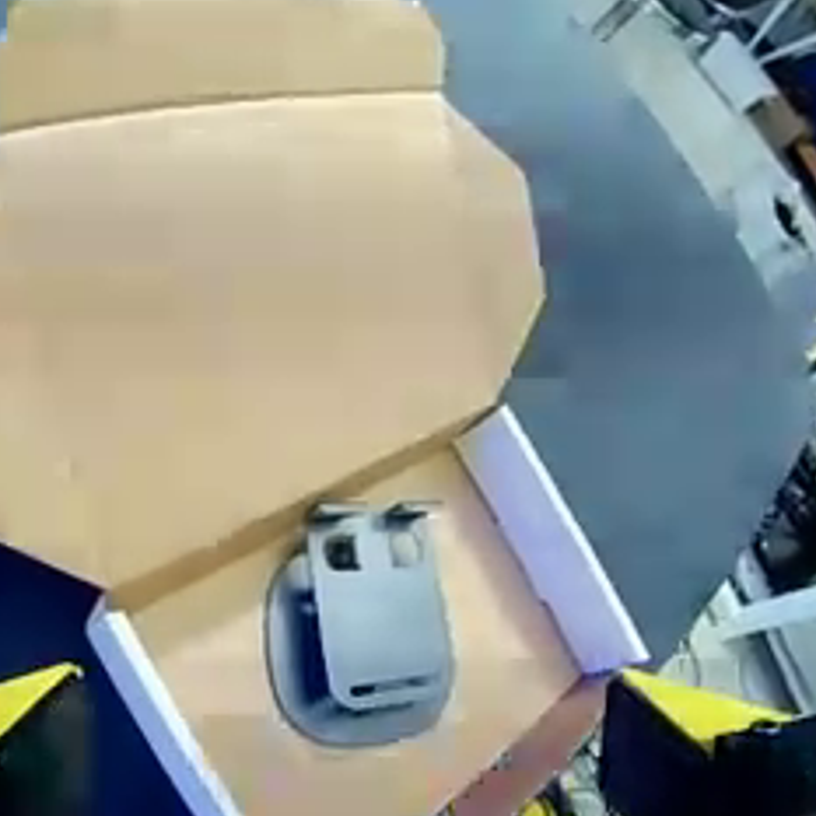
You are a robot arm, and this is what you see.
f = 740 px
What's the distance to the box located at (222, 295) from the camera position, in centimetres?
Estimated at 22.6 cm.
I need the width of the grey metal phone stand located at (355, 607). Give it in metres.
0.069 m or so.
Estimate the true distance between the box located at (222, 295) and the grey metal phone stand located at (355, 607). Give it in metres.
Roughly 0.124 m.
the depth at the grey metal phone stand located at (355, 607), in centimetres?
I'd estimate 26.8 cm.
